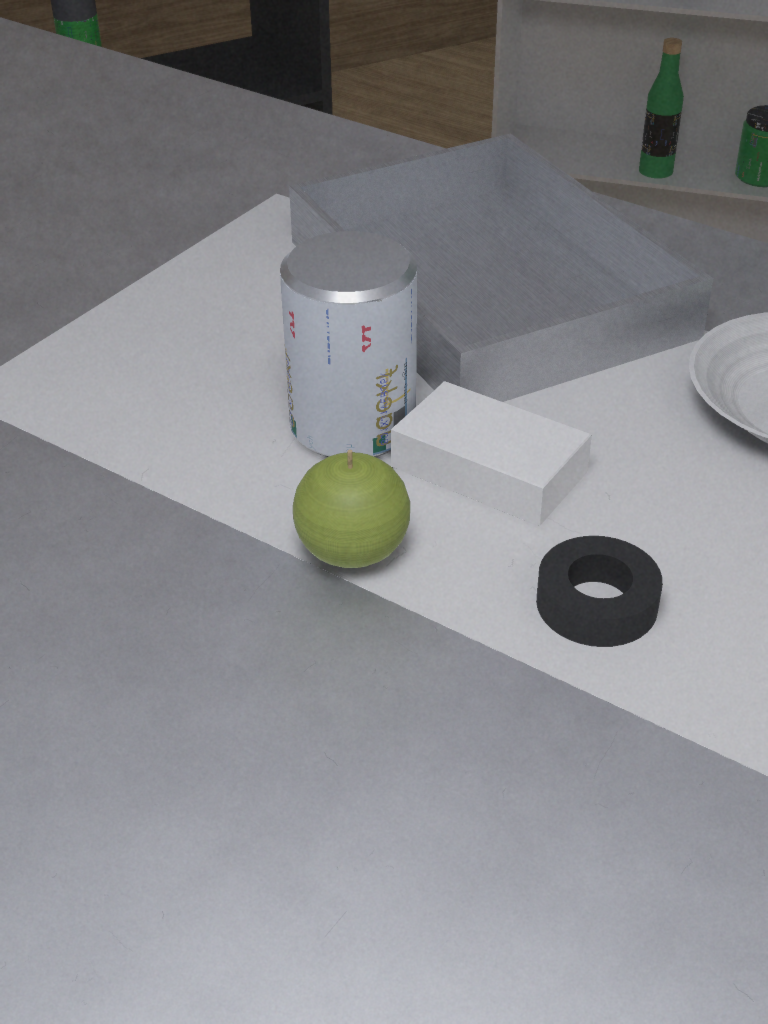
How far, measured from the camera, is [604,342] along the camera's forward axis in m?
0.818

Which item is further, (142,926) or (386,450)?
(386,450)

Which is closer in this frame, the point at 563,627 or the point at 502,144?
the point at 563,627

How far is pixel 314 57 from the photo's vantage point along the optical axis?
1926 millimetres

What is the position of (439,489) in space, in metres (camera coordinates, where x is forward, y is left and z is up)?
(0.743, -0.031, 0.013)

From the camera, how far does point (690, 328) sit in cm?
84.8

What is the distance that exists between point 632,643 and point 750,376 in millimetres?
245

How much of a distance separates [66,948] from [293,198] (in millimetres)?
566

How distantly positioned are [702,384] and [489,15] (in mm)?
3142

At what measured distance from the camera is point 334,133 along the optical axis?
1.102 m

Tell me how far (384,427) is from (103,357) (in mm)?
209

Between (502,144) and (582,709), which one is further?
(502,144)

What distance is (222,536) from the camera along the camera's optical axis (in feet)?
2.344

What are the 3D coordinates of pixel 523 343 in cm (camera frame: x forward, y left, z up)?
(78.7, -8.2, 9.9)

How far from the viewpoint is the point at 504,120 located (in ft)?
7.885

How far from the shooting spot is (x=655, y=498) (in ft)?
2.414

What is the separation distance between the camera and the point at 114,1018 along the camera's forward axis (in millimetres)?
503

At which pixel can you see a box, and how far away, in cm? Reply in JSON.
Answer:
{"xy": [491, 452], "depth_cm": 72.4}
